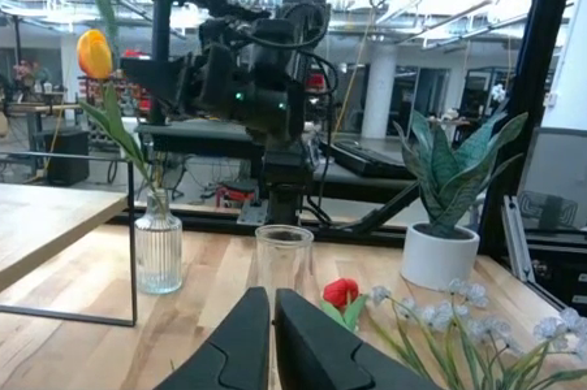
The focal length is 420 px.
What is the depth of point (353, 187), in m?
0.758
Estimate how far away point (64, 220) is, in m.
0.340
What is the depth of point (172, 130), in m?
1.107
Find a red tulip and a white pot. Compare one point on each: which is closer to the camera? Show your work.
Red tulip: pixel (341, 291), depth ≈ 51.7 cm
White pot: pixel (440, 259), depth ≈ 57.4 cm
Compare the depths: 51.7 < 57.4
Closer: red tulip
